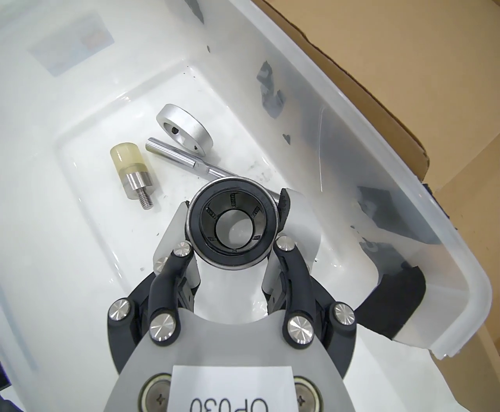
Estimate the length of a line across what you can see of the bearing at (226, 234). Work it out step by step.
Real size ≈ 5.2 cm
Endpoints: (215, 266), (248, 179)
Apparent size = √((248 − 215)² + (266 − 179)²) = 93 px
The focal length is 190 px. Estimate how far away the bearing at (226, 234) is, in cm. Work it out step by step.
Depth = focal length × real size ÷ apparent size = 190 × 5.2 ÷ 93 = 10.6 cm
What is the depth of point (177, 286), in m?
0.075
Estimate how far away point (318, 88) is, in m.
0.089
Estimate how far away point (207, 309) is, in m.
0.161
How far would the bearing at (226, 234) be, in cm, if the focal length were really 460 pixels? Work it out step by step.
Depth = focal length × real size ÷ apparent size = 460 × 5.2 ÷ 93 = 25.7 cm
